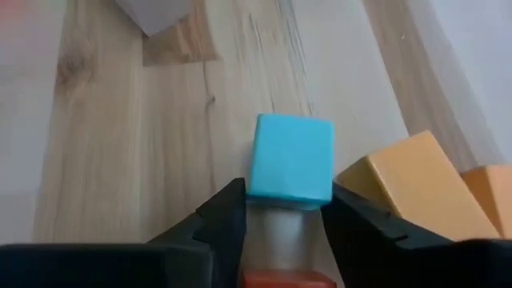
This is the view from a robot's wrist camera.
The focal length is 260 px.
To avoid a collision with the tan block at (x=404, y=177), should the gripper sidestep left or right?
left

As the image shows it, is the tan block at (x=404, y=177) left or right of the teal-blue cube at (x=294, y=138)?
right

